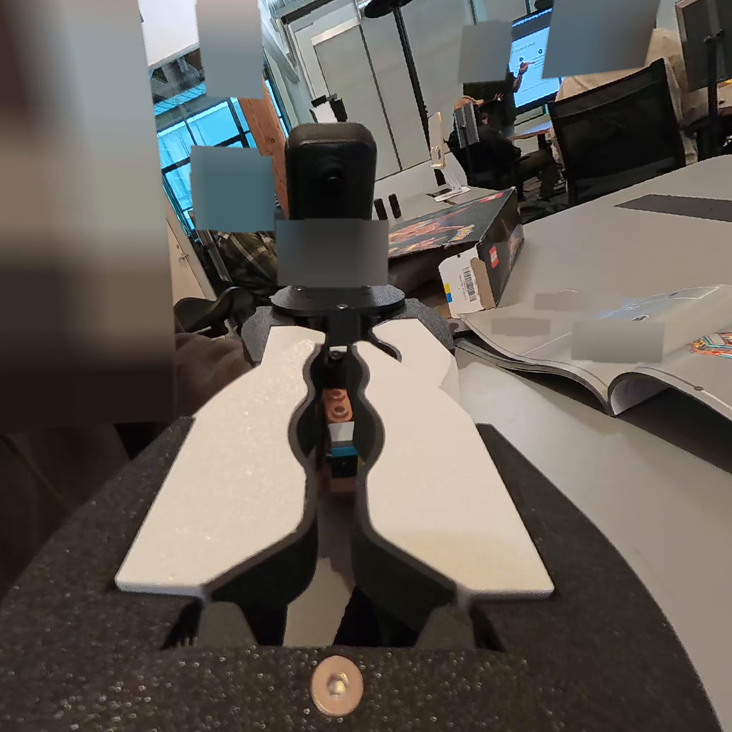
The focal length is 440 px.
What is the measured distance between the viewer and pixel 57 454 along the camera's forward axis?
0.286 m

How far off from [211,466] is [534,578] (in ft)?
0.189

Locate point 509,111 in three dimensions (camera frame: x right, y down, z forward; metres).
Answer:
(1.277, -2.298, 4.184)

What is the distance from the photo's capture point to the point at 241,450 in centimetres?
8.5

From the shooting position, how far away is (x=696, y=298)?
312mm

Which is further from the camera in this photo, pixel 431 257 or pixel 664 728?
pixel 431 257

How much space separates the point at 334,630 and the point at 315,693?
0.173m

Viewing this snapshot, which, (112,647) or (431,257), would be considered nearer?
(112,647)

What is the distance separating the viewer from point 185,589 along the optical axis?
0.061m

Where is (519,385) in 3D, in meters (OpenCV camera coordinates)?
(0.111, 0.016, 0.333)

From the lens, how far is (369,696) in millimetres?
48

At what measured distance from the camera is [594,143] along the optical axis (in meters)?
2.050

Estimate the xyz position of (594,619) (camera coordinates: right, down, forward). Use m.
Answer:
(0.031, 0.035, 0.062)

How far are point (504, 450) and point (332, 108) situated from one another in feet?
18.563

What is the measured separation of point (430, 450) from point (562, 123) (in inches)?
95.68

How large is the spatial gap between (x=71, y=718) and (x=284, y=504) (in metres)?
0.038

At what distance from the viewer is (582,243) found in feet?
1.899

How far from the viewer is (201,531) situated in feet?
0.226

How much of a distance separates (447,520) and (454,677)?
0.086ft

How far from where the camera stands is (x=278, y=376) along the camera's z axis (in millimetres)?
108
